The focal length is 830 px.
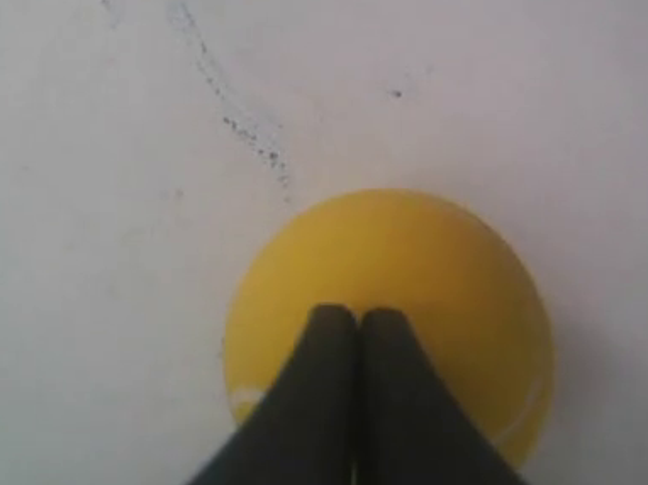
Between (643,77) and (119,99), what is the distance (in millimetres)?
112

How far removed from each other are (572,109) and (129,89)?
9.5 centimetres

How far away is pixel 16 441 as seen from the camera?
0.188 metres

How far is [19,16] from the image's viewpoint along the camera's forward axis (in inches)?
6.98

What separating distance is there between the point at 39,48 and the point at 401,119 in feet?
0.257

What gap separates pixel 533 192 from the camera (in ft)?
0.583

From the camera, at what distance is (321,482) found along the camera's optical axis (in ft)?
0.255

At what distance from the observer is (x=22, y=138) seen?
180mm

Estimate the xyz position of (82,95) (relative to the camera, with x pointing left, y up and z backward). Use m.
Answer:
(0.052, 0.031, -0.179)

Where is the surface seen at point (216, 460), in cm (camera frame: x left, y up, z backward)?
(1.0, -2.0, -8.2)

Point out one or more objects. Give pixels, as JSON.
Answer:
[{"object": "ball", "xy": [396, 265]}]

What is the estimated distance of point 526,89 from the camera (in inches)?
6.90

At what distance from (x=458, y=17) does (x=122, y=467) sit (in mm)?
120

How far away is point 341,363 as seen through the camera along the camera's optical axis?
0.101 m

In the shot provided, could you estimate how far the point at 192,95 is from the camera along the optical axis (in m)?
0.178
